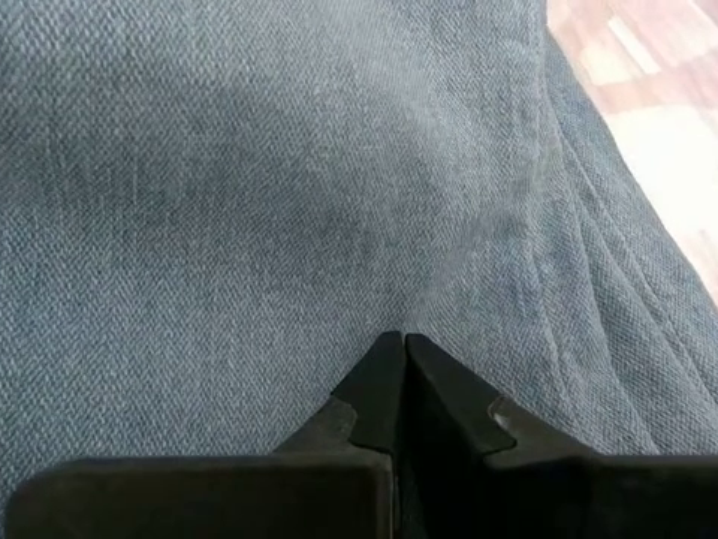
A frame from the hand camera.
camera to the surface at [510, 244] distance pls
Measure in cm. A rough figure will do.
12 centimeters

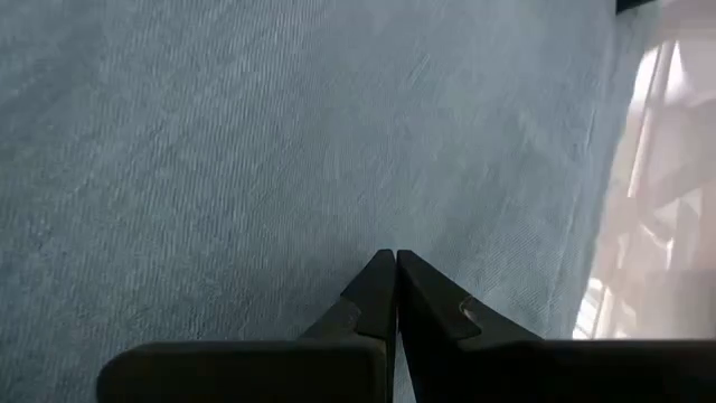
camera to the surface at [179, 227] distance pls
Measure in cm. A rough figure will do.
9 centimeters

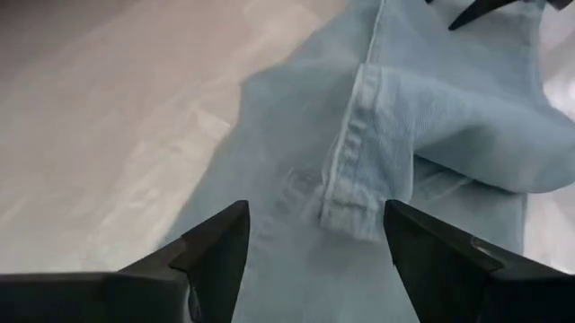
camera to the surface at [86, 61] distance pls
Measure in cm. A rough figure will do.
26 centimeters

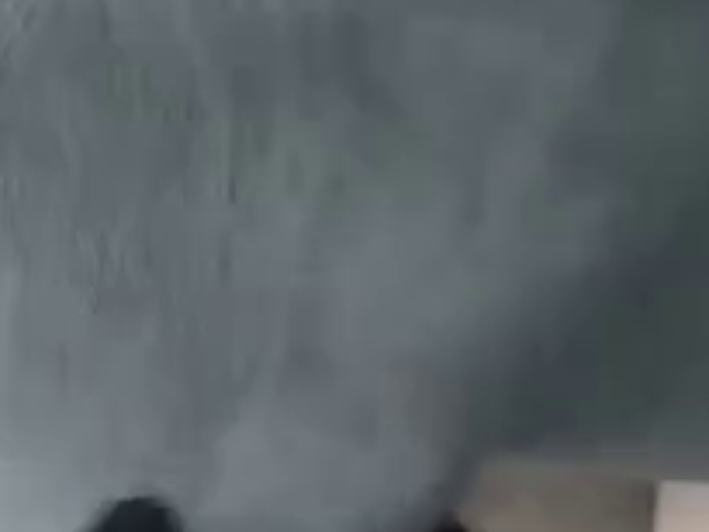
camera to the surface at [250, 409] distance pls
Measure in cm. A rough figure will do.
11 centimeters

